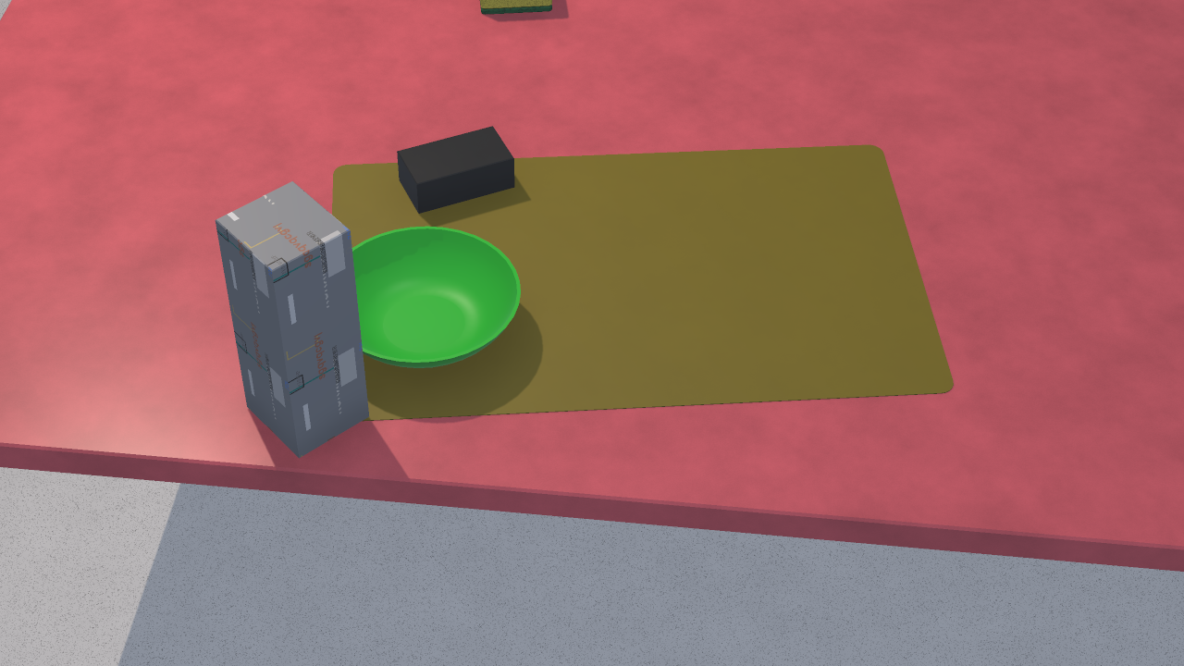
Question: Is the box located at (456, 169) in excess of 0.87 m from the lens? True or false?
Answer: true

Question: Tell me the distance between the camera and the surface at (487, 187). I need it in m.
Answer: 1.62

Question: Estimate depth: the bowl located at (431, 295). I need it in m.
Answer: 1.52

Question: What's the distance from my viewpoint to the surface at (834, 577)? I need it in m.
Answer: 2.17

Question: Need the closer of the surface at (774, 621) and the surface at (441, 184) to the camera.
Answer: surface at (441, 184)

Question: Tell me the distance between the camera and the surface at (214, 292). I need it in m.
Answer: 1.53

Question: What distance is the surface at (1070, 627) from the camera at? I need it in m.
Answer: 2.12

